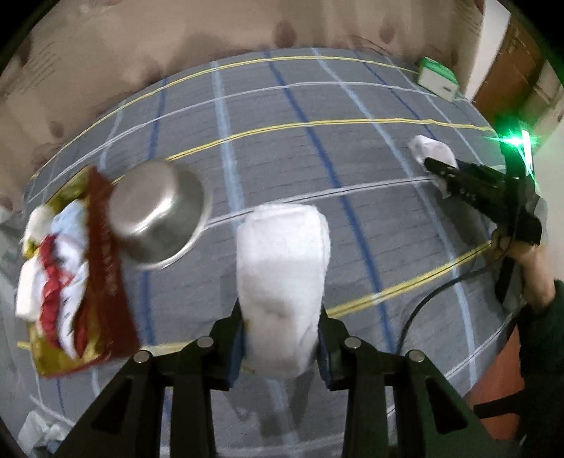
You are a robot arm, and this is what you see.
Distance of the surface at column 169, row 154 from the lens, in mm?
Approximately 237 millimeters.

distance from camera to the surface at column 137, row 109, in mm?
287 millimeters.

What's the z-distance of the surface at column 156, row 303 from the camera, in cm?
Looks like 17.2 centimeters.

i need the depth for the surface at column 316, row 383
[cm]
I'd estimate 14.5 centimeters.

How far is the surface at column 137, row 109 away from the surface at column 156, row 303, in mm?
Around 365 millimeters, point to point.

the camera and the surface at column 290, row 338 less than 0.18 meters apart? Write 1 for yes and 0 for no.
1

